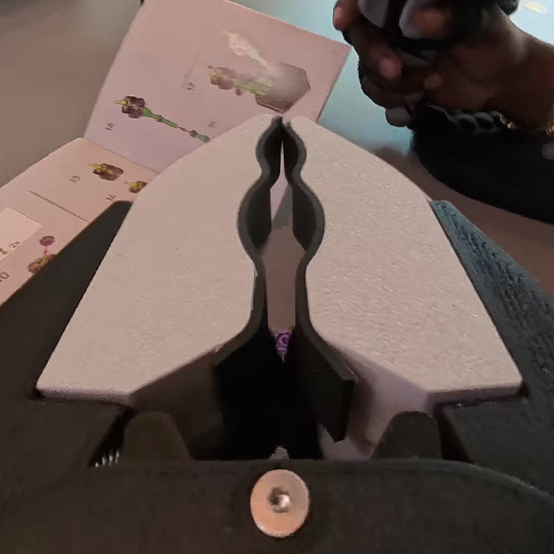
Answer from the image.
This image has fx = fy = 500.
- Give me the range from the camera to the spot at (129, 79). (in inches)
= 10.2
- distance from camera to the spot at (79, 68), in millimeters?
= 321
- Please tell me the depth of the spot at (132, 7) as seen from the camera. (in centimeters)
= 39.0
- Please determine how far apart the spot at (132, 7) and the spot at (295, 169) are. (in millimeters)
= 379
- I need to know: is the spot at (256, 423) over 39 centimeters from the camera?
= no
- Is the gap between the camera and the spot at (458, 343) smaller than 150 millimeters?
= yes
